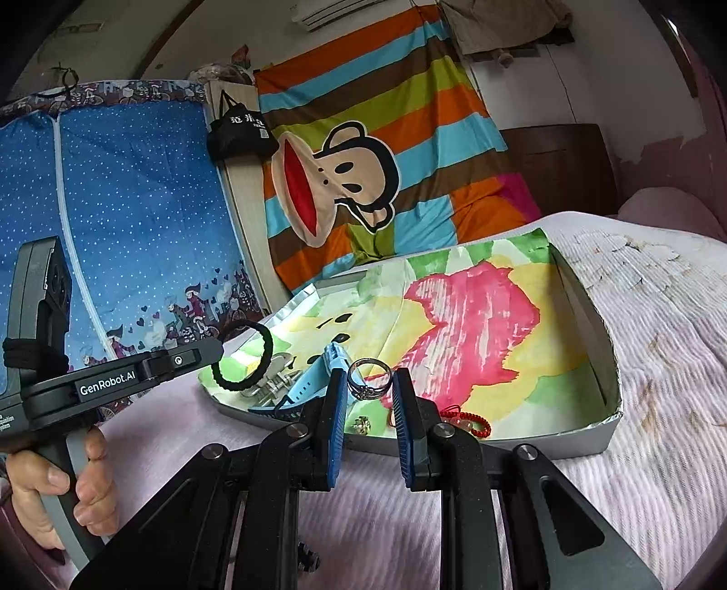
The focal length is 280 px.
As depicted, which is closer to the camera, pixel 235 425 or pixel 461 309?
pixel 235 425

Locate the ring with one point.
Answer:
[369, 383]

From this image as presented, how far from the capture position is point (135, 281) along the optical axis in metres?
0.686

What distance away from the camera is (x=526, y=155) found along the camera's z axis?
1094 millimetres

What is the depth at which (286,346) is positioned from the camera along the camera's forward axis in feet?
1.087

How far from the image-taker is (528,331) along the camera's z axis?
0.657 feet

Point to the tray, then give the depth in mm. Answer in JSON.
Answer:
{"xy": [591, 317], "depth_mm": 149}

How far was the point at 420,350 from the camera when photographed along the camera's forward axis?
9.42 inches

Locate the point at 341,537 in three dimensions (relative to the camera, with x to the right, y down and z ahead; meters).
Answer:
(-0.012, 0.116, 0.104)

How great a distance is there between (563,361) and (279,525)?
19.5cm

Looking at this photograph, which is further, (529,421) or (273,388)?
(273,388)

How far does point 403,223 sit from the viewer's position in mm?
1175

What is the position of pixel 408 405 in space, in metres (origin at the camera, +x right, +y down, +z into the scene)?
(0.014, 0.032, 0.084)

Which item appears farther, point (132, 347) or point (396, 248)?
point (396, 248)

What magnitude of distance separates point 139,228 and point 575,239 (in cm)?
113.9

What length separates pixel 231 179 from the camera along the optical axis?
3.773 feet

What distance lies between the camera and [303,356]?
0.981ft

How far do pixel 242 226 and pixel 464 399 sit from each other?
4.354 feet

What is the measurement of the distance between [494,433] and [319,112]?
1.693 m
